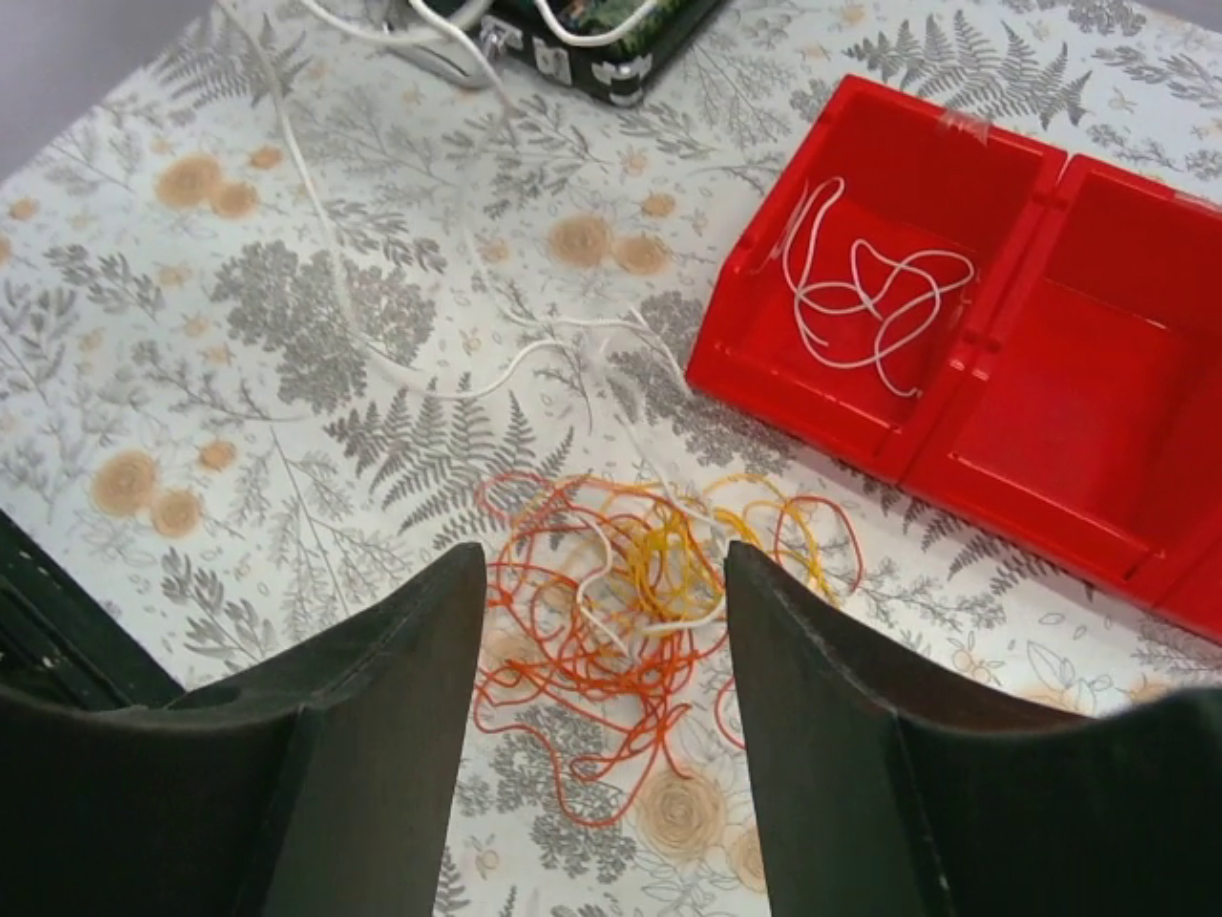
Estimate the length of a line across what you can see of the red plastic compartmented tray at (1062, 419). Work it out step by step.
Physical size: about 18.3 cm
Edges: (946, 506), (1110, 167)
Apparent size = sqrt((1110 - 946)^2 + (506 - 167)^2) = 377 px
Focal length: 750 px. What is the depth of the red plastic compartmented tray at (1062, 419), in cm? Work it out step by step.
Distance = focal length * physical size / apparent size = 750 * 18.3 / 377 = 36.4 cm
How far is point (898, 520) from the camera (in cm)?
38.6
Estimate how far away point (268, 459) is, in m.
0.428
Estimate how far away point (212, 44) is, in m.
0.558
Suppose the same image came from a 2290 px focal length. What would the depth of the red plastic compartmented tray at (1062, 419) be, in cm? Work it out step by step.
Distance = focal length * physical size / apparent size = 2290 * 18.3 / 377 = 111.2 cm
